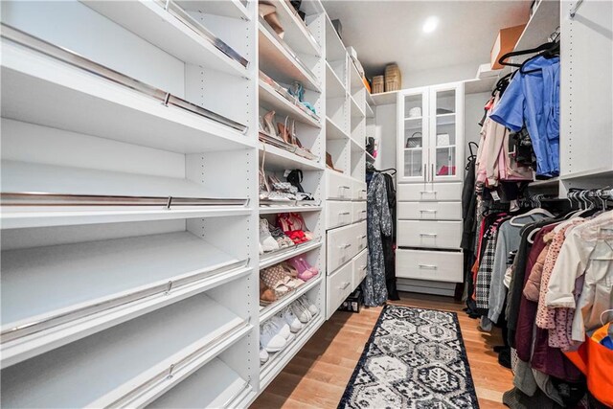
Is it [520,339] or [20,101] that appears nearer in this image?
[20,101]

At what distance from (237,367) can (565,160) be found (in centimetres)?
170

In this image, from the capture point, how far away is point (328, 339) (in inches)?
83.7

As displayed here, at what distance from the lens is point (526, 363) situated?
129 centimetres

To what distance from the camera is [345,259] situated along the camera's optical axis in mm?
2100

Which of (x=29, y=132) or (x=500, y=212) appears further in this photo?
(x=500, y=212)

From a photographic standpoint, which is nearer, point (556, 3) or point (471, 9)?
point (556, 3)

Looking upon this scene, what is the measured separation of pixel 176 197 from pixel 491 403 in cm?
181

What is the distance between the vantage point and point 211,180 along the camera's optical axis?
44.3 inches

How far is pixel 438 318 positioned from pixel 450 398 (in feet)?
3.60

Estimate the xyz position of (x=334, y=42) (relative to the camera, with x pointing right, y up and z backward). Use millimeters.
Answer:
(214, 1224, -2127)

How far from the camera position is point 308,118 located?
1616 mm

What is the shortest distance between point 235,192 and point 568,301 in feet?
3.97

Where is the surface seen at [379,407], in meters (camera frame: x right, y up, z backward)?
(0.37, -1.02, -1.41)

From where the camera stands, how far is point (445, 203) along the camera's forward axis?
2.83 m

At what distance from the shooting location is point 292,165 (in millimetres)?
1597

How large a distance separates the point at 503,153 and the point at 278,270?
5.42ft

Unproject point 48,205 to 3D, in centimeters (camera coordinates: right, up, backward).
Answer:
(-49, 0, -53)

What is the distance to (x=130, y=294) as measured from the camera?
0.66m

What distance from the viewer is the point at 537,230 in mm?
1257

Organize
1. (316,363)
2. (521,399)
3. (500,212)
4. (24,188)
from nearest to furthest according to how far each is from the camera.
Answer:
(24,188) < (521,399) < (316,363) < (500,212)

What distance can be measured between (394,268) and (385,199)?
0.75m

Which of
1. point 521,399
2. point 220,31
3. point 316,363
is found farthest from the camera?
point 316,363
